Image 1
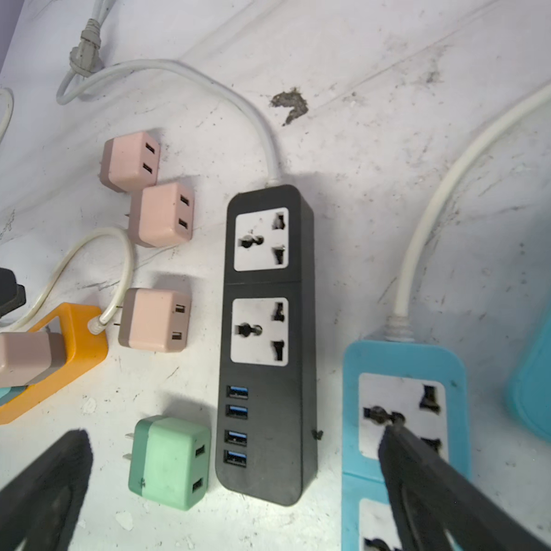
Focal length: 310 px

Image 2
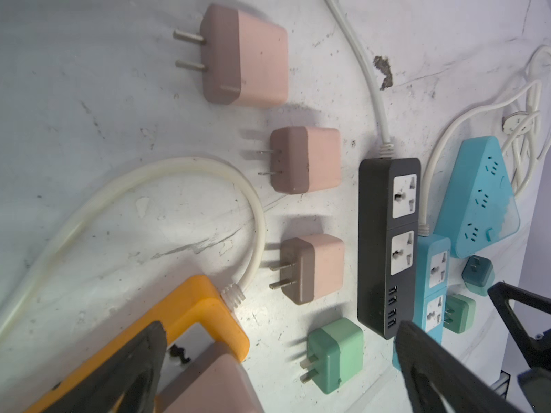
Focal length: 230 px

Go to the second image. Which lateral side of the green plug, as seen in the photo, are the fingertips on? left
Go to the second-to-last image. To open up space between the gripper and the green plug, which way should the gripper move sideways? right
